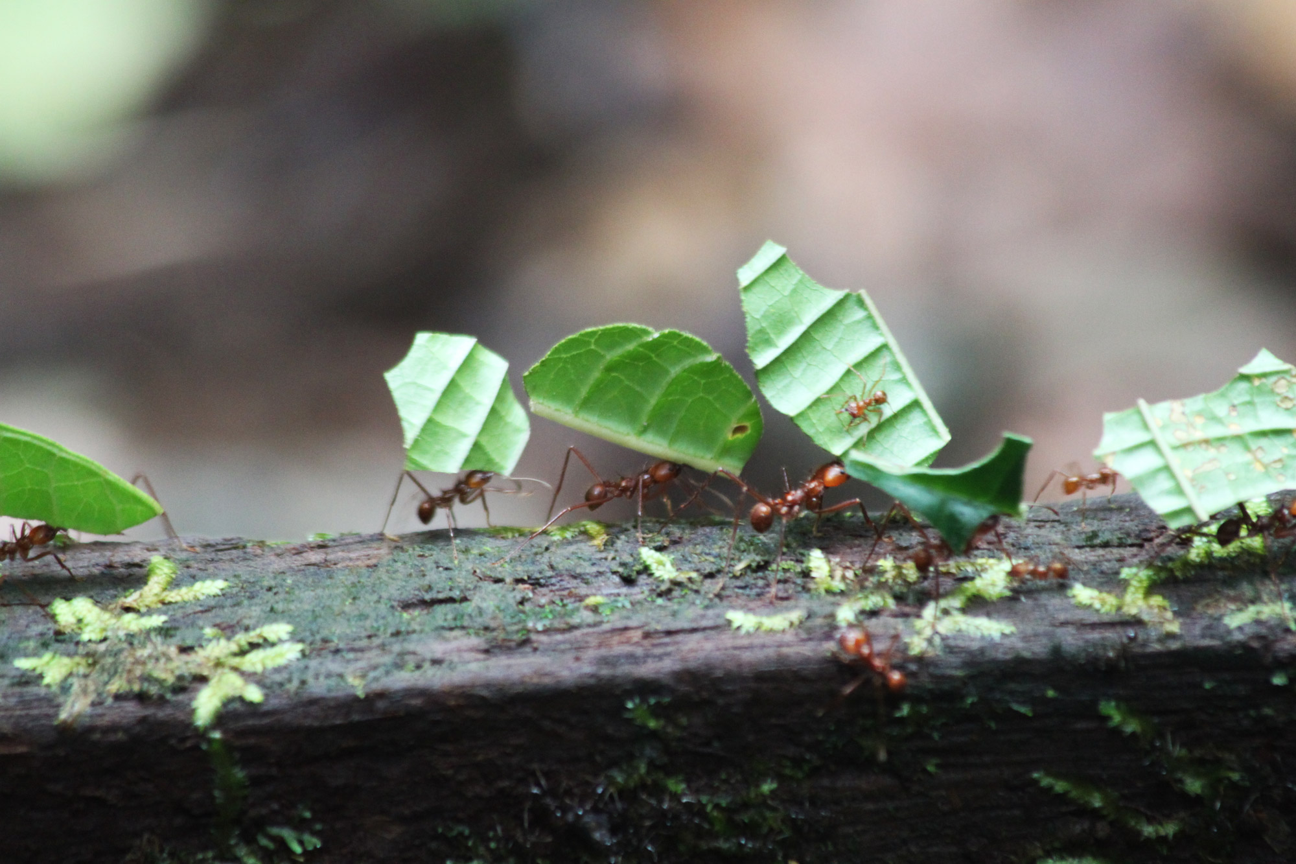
Q1. Determine the length of the pale green moss sprig at (149, 656). [cm] Just the number.
A1. 2.1

